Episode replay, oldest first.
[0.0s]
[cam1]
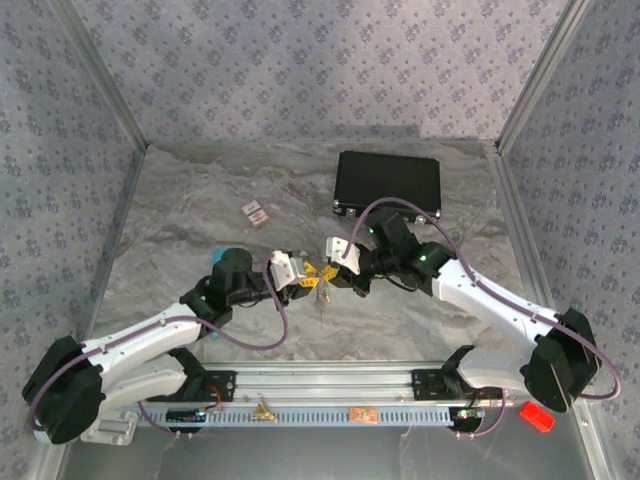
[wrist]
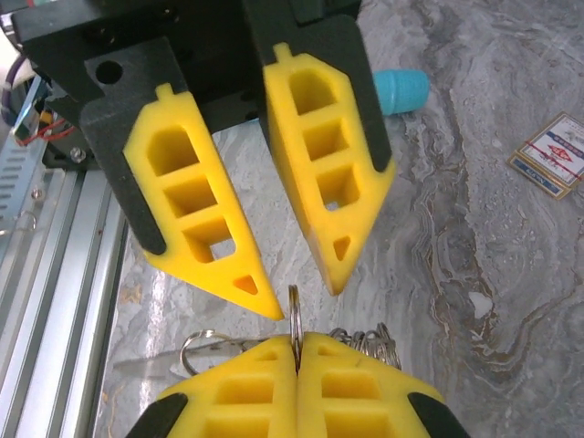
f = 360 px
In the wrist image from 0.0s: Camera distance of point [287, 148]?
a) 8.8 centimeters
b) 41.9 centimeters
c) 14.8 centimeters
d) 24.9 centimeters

a

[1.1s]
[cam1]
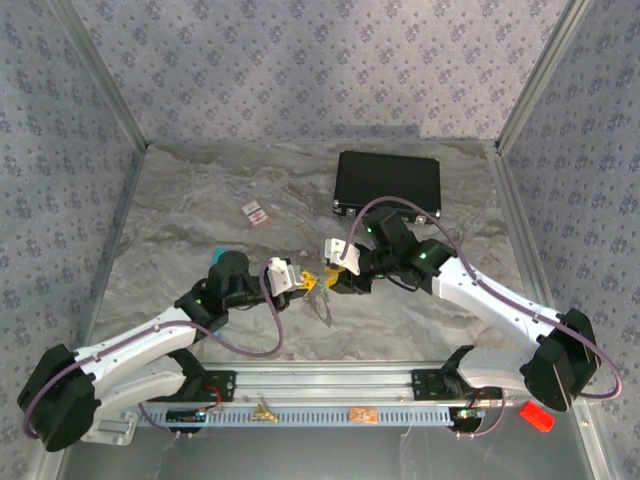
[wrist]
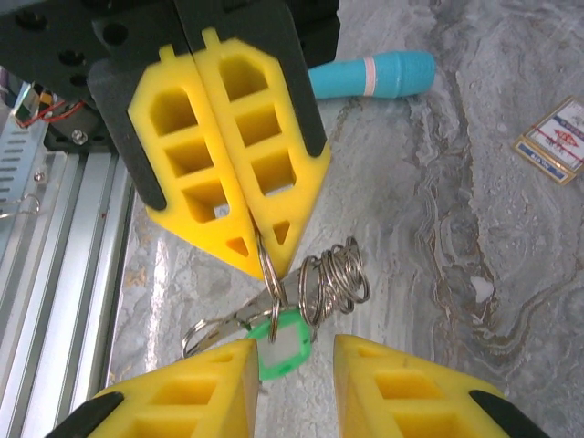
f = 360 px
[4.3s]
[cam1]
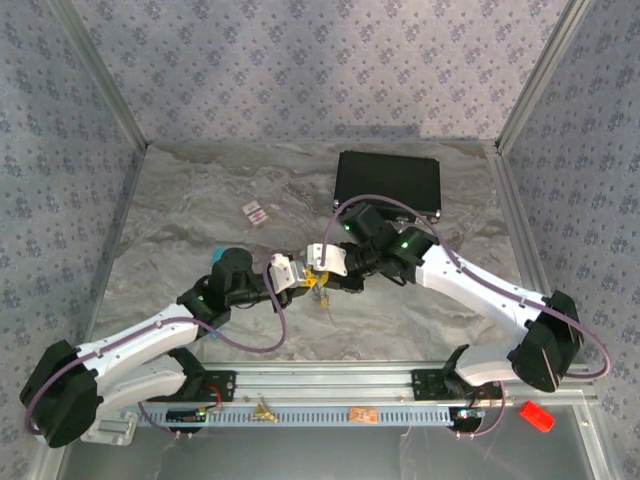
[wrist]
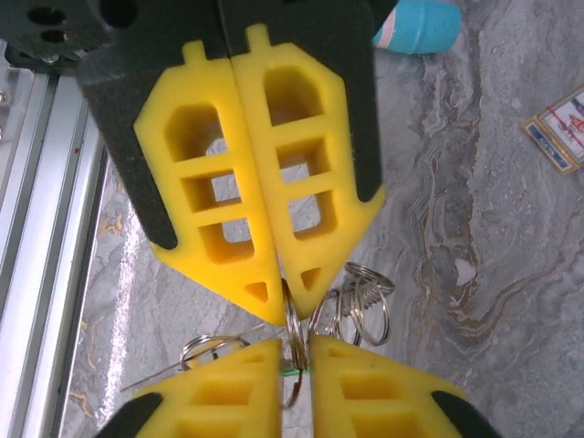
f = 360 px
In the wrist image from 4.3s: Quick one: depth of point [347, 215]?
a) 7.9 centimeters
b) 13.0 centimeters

a

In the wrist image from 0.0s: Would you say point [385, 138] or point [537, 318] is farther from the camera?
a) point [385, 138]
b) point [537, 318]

b

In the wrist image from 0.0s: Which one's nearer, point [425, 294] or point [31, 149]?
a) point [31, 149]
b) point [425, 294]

b

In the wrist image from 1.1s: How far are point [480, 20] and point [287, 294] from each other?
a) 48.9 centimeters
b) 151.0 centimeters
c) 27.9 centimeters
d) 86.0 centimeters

a

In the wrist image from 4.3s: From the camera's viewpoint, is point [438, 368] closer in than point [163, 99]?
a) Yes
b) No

b

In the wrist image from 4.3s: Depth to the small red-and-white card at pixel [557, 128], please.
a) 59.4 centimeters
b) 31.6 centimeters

b

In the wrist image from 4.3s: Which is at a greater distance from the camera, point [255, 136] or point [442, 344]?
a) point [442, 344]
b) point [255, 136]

a

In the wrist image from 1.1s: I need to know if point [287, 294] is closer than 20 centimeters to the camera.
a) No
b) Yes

b

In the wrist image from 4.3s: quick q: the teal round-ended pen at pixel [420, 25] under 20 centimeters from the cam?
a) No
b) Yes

a

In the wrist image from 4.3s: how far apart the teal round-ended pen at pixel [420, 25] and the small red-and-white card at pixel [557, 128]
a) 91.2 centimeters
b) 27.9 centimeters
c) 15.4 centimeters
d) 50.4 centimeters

c

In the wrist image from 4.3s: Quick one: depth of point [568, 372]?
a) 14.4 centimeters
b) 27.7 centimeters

b

